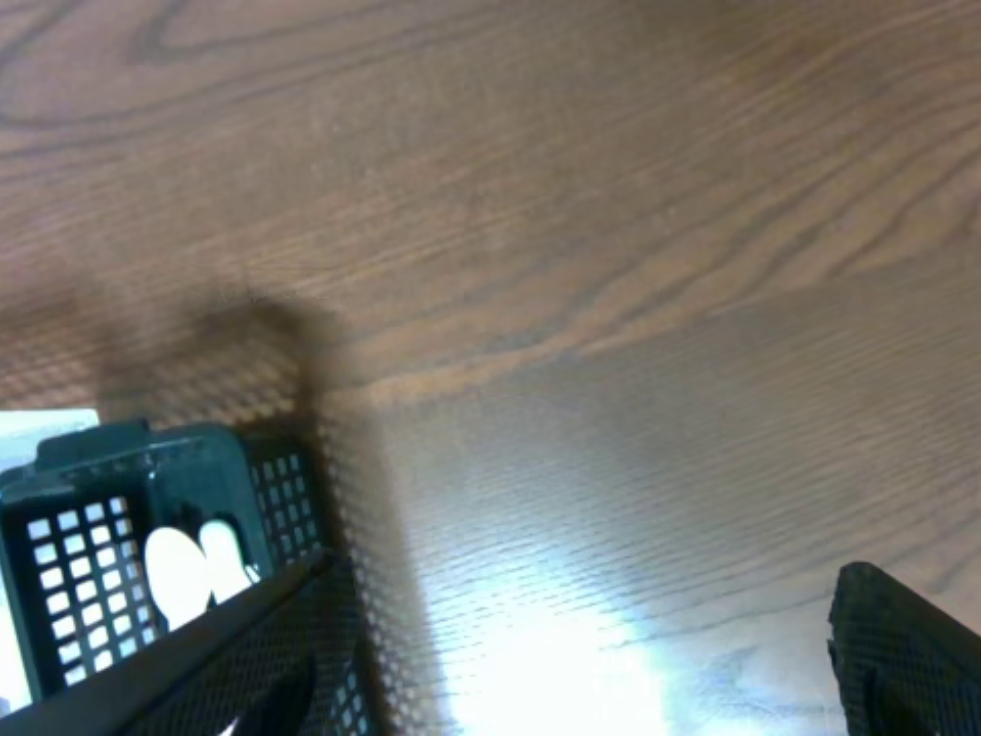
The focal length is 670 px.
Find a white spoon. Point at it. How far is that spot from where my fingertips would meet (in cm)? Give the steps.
Where the fingertips would meet: at (587, 608), depth ≈ 9.5 cm
White spoon: at (174, 559), depth ≈ 36.6 cm
Ahead = object depth - fingertip depth = 36.6 - 9.5 = 27.1 cm
Right of the fingertips ≈ -23.0 cm
Down from the fingertips ≈ 7.3 cm
Straight-line distance = sqrt(ahead^2 + right^2 + down^2) = sqrt(27.1^2 + (-23.0)^2 + 7.3^2) = 36.3 cm
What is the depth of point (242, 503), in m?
0.294
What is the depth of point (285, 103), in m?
0.378
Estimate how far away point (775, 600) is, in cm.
36.3
